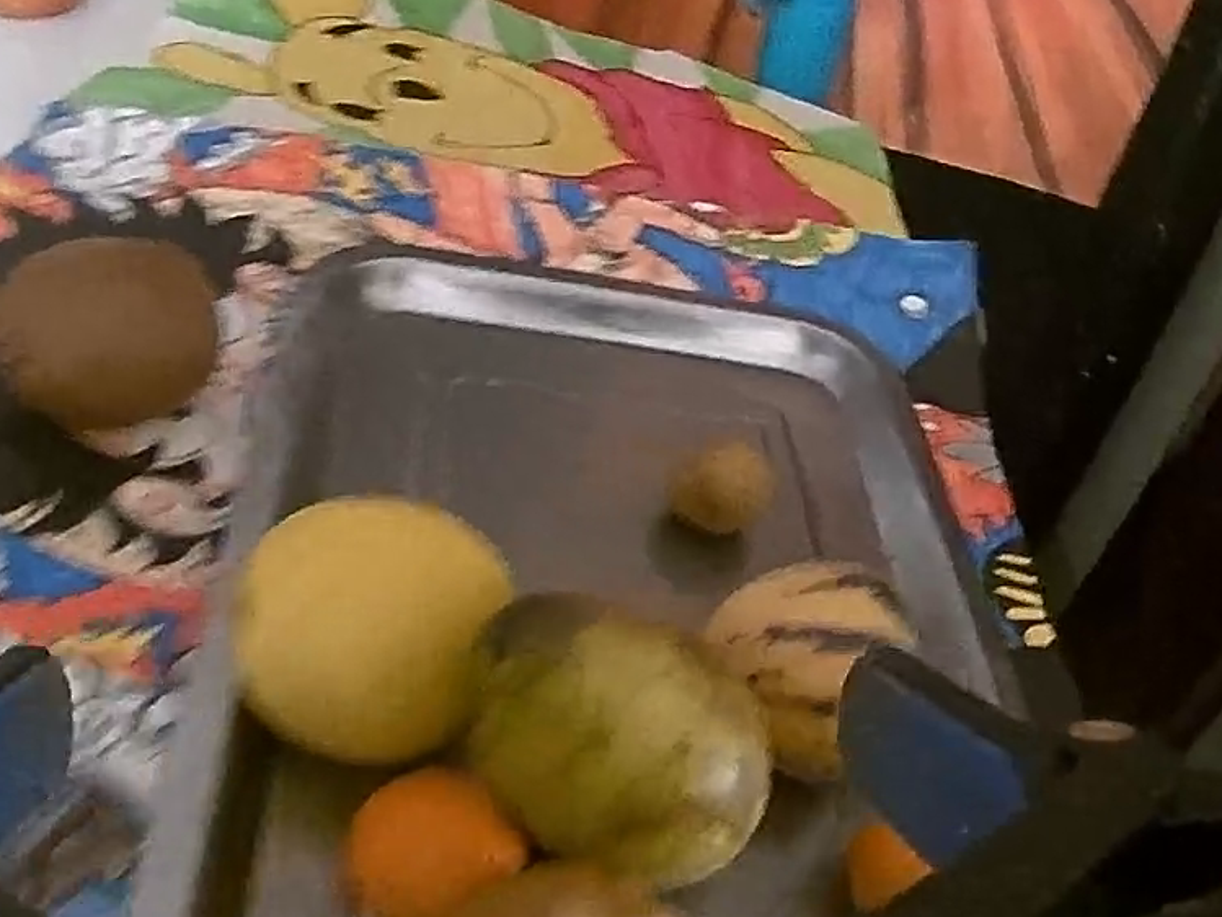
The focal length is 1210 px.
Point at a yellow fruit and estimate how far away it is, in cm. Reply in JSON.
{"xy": [359, 606], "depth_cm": 22.9}
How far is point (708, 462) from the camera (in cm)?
32.9
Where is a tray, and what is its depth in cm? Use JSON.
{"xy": [531, 400], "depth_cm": 37.7}
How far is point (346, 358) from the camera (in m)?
0.374
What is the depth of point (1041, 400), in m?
1.093
